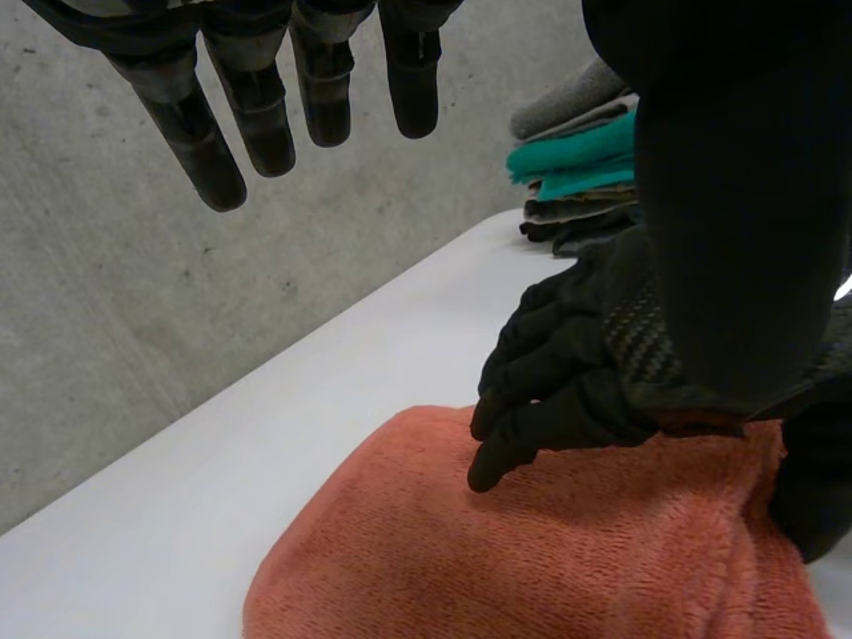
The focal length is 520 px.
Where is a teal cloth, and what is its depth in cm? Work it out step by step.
Location: (593, 159)
Edges: (570, 136), (586, 190)
Apparent size = sqrt((586 - 570)**2 + (190 - 136)**2) = 56 px
Actual size ~ 6.2 cm
Depth = focal length * actual size / apparent size = 520 * 6.2 / 56 = 57.6 cm
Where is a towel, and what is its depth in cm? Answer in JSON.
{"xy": [530, 575], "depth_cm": 22.0}
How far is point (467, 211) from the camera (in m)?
0.955
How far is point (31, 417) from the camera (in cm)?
55.6
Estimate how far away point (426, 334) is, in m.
0.563
